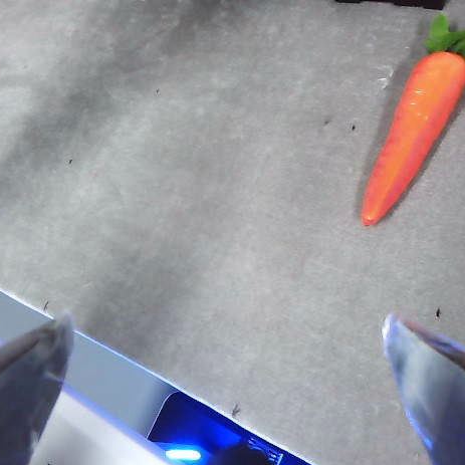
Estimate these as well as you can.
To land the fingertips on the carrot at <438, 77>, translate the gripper 147 millimeters to the right, 63 millimeters up and 229 millimeters forward.
